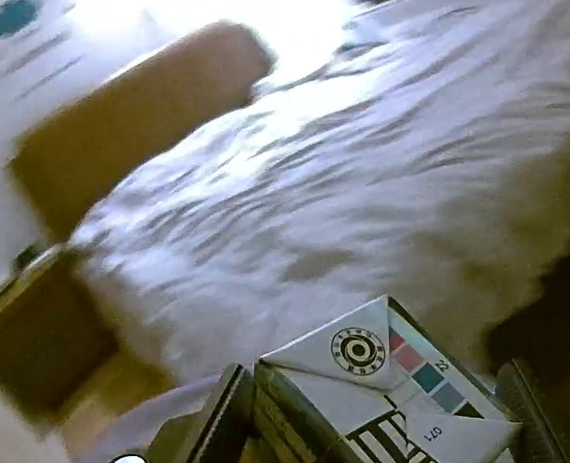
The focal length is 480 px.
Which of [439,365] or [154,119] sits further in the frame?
[154,119]

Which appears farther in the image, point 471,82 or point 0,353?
point 0,353

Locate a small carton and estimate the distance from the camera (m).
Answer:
[367,438], 0.088 m

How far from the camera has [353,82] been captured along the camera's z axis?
1.977 meters

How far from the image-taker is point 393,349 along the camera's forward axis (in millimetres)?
102

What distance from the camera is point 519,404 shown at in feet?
0.302

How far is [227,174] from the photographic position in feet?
5.965

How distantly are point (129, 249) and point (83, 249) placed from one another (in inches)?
17.21

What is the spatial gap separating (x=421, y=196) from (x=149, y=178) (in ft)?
5.355

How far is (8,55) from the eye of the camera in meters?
2.083

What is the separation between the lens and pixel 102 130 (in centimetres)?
230.4

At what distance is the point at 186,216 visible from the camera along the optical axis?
5.129 feet

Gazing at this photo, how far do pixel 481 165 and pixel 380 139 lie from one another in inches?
19.10

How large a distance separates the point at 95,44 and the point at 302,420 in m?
2.703

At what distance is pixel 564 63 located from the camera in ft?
3.077

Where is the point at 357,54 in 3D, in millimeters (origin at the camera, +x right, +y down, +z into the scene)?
(326, -856, 2172)

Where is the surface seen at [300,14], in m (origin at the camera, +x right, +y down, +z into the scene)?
(0.049, -1.186, 2.426)

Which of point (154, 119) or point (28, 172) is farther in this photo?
point (154, 119)
